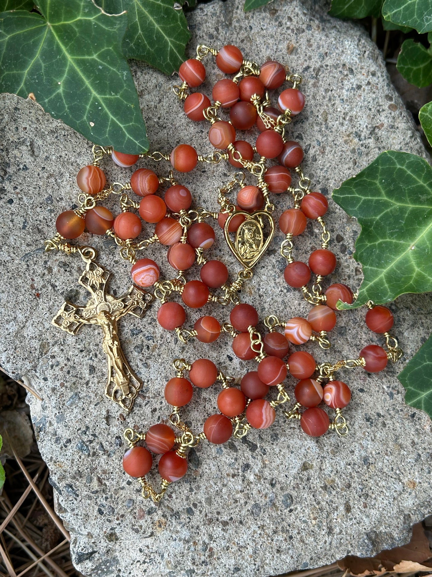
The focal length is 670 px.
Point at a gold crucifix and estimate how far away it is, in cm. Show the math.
Pixel: (107, 322)
Edge pixels: (82, 255), (129, 410)
Size in the image = √((129 - 82)² + (410 - 255)²) = 162 px
Actual size ≈ 4.6 cm
Distance from the camera = focal length × actual size / size in the image = 670 × 4.6 / 162 = 19.0 cm
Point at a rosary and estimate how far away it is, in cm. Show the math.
Pixel: (215, 273)
Edge pixels: (208, 48), (225, 439)
Size in the image = √((225 - 208)² + (439 - 48)²) = 391 px
Actual size ≈ 11.2 cm
Distance from the camera = focal length × actual size / size in the image = 670 × 11.2 / 391 = 19.2 cm
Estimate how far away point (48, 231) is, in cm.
19.4
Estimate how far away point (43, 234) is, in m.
0.194
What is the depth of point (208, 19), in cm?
20.5
